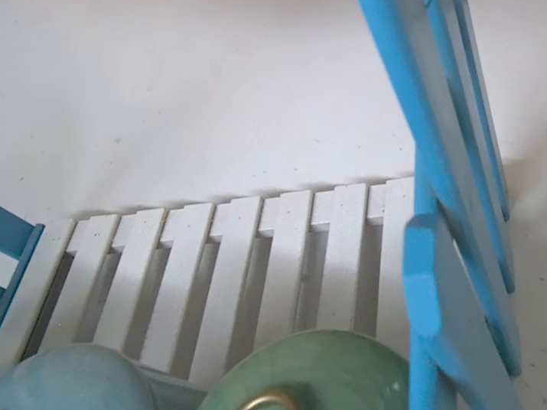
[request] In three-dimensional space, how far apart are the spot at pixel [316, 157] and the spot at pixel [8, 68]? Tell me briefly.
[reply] About 34.4 centimetres.
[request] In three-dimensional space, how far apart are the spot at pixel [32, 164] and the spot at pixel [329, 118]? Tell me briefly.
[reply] About 23.4 centimetres.
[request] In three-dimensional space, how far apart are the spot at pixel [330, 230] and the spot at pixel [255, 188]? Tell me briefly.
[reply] About 7.1 centimetres.
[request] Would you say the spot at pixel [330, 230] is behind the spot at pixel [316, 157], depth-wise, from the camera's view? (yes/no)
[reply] no
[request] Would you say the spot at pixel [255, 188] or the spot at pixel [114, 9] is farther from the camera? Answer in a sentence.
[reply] The more distant is the spot at pixel [114, 9].
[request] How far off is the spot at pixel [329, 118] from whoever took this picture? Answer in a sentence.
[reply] I'd say 35.1 centimetres.
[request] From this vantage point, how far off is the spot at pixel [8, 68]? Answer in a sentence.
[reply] It's roughly 55.7 centimetres from the lens.
